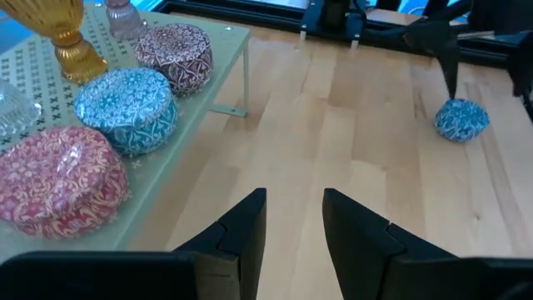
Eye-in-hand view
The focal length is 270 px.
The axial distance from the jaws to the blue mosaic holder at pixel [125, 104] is 8 cm.
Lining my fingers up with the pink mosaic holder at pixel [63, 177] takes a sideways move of 12 cm left.
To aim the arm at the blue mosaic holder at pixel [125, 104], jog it 10 cm left and 3 cm up.
